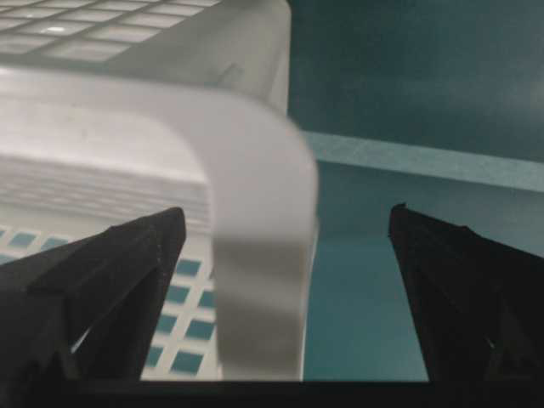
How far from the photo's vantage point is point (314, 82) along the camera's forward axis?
201 millimetres

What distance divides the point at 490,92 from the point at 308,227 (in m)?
0.129

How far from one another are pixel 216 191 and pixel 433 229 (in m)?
0.059

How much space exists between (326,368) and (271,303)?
0.195 m

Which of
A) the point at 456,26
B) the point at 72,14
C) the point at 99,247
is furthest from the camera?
the point at 456,26

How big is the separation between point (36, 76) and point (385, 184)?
15.6 centimetres

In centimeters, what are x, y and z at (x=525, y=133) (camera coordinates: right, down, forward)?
(9.1, -2.8, 19.6)

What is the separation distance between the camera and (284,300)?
10.1 cm

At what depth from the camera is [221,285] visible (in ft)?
0.333

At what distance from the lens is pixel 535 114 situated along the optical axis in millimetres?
191

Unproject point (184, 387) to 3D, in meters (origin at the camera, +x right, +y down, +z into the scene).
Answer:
(-0.011, 0.023, 0.073)

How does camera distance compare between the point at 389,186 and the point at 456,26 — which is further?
the point at 389,186

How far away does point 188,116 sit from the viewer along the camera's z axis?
0.276ft

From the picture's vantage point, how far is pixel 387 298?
0.251m

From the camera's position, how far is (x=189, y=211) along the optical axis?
0.242 meters

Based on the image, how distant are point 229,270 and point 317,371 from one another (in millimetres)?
203

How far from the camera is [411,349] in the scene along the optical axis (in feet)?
0.868

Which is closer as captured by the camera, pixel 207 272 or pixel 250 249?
pixel 250 249

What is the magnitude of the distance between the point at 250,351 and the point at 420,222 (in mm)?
54

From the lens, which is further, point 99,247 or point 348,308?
point 348,308

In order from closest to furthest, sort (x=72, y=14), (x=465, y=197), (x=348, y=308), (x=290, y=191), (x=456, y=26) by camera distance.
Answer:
(x=290, y=191)
(x=72, y=14)
(x=456, y=26)
(x=465, y=197)
(x=348, y=308)

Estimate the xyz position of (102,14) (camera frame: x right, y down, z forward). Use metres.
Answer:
(-0.045, -0.054, 0.150)

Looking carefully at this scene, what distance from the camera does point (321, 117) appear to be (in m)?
0.208
